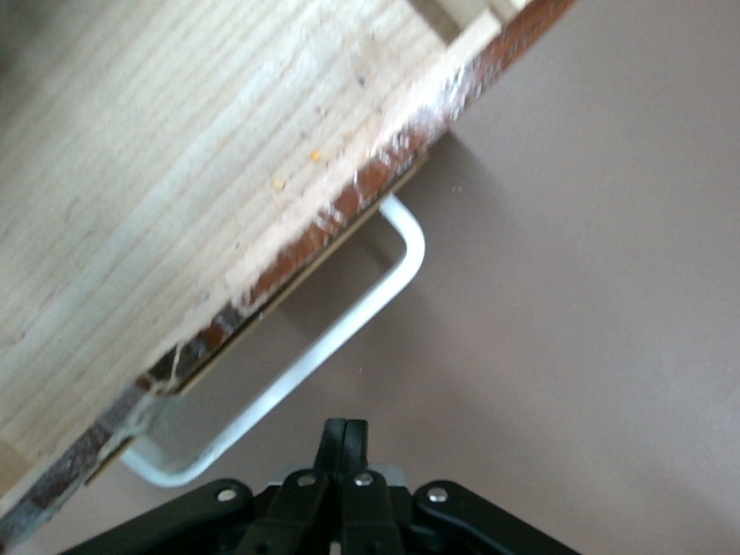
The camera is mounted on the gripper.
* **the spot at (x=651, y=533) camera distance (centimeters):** 35
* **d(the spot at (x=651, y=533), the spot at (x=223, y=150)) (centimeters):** 41
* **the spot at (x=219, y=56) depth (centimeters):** 20
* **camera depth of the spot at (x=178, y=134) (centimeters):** 20
